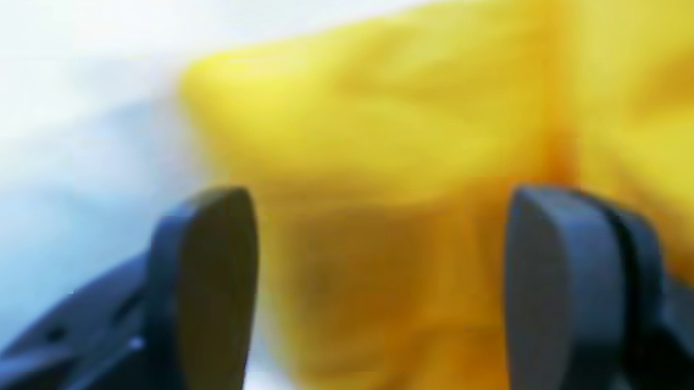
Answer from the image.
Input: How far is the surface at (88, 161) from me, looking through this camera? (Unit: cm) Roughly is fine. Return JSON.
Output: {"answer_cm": 14}
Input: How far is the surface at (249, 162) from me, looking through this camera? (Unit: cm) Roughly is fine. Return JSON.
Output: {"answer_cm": 14}
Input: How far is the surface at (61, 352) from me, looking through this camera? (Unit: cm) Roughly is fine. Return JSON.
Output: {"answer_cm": 8}
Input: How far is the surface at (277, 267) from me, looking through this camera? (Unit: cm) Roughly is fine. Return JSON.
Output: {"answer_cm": 13}
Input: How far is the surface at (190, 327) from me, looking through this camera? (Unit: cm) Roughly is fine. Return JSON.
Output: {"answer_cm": 9}
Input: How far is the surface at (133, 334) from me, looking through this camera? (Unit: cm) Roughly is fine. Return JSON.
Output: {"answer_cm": 8}
